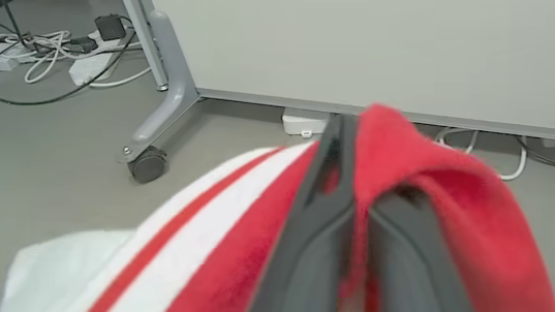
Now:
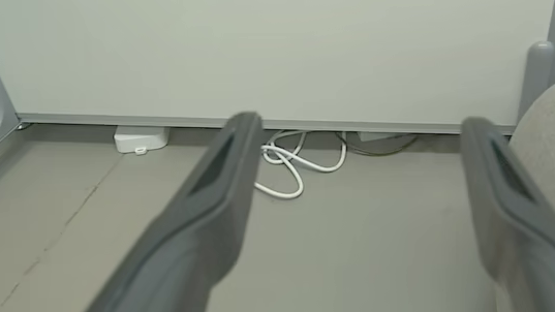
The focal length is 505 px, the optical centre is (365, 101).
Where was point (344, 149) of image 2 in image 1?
[524, 155]
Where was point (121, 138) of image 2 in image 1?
[288, 120]
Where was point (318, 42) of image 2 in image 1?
[509, 35]
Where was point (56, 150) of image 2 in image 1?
[229, 125]
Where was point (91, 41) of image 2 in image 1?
[266, 23]
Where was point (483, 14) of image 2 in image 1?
out of view
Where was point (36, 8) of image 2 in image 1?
out of view
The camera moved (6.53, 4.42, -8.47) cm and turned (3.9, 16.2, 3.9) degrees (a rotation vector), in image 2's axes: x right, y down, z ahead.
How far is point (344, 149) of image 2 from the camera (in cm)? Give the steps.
Match in image 1: (524, 155)
Lens distortion: small
Corrected for the turn = (524, 155) rotated by (-3.9, -16.2, -3.9) degrees = (381, 181)
Parallax in x = 381 - 344 = 37 px
Pixels from centre = 381 - 365 = 16 px
Depth = (focal length × move right - pixels from centre × move ahead) / parallax = (505 × 6.53 - 16 × (-8.47)) / 37 = (3297.65 - (-135.52)) / 37 = 3433.17 / 37 = 92.8 cm
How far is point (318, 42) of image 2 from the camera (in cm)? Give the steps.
Match in image 1: (509, 35)
Lens distortion: small
Corrected for the turn = (509, 35) rotated by (-3.9, -16.2, -3.9) degrees = (359, 67)
Parallax in x = 359 - 318 = 41 px
Pixels from centre = 359 - 365 = -6 px
Depth = (focal length × move right - pixels from centre × move ahead) / parallax = (505 × 6.53 - (-6) × (-8.47)) / 41 = (3297.65 - 50.82) / 41 = 3246.83 / 41 = 79.2 cm
